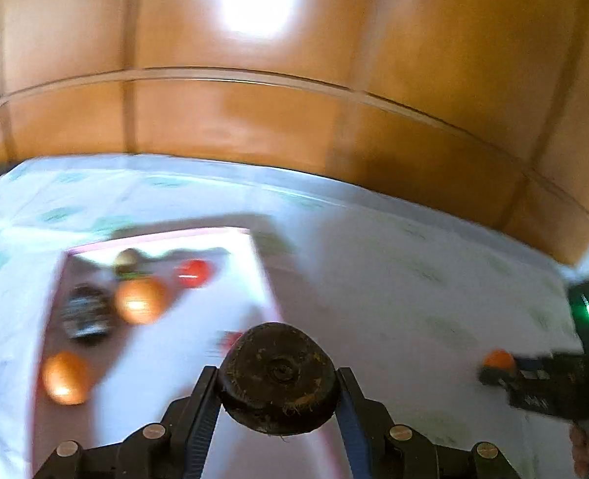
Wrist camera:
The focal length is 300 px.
- direct distance the surface at <375, 330>–the surface at <87, 241> (centimetres): 33.3
- measured depth of the surface at <336, 324> (centimetres): 27.3
- viewer distance to the surface at <87, 241> (centimetres): 29.3
- est. distance the surface at <182, 83> to the surface at <336, 324> (centimetres): 44.9
- nearer to lens (the surface at <375, 330> / the surface at <182, 83>): surface at <375, 330>
- camera proximity the surface at <384, 345> vs the surface at <428, 151>: surface at <384, 345>
- the surface at <31, 375> range from camera (centimetres): 15.9
